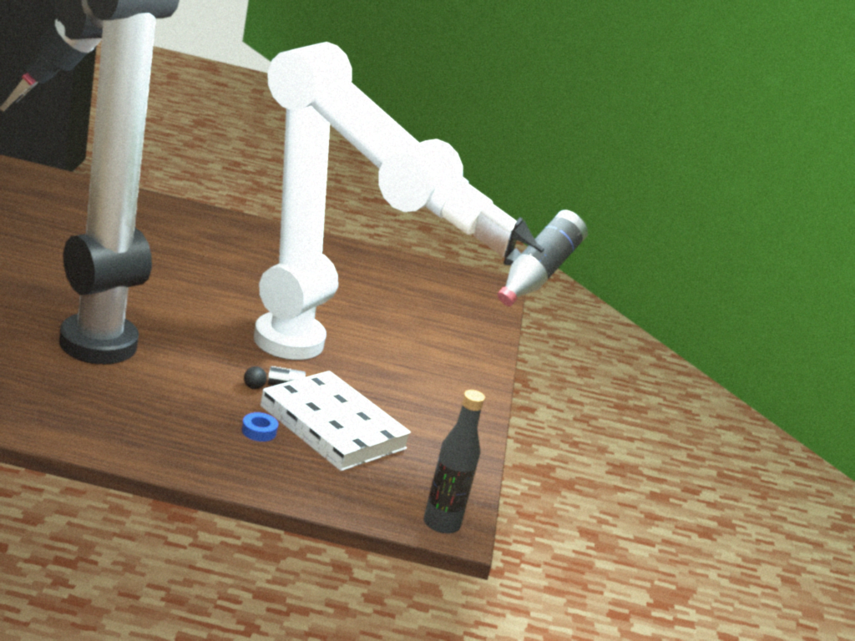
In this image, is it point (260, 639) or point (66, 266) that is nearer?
point (66, 266)

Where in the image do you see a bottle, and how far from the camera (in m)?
(455, 469), 2.032 m

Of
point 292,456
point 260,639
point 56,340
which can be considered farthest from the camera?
point 260,639

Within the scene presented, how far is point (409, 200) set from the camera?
221.4 cm

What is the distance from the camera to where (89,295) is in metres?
2.285

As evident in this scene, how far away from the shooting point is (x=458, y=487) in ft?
6.715

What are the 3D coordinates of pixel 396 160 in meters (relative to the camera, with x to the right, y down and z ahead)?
(-0.051, -0.259, 2.204)

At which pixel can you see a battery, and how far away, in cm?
(283,376), 235.2 cm

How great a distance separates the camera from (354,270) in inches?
112.47

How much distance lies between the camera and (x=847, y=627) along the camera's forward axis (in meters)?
3.550

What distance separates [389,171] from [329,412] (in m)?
0.413

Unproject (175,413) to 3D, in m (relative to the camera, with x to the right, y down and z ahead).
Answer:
(-0.413, 0.153, 2.228)

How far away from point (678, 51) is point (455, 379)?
2.483 m

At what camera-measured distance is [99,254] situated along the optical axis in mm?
2230

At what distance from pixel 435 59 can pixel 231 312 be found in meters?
3.367

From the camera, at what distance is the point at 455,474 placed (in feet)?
6.680

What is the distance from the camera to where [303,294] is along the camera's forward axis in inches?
94.25

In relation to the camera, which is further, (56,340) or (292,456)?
(56,340)

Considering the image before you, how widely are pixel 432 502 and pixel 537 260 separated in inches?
16.42
